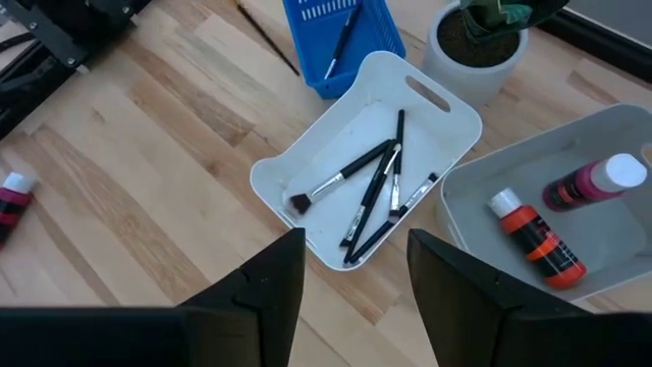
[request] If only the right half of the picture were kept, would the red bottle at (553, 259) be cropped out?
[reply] No
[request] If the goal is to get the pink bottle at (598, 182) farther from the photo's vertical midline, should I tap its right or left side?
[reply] Left
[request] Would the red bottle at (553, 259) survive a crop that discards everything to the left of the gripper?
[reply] Yes
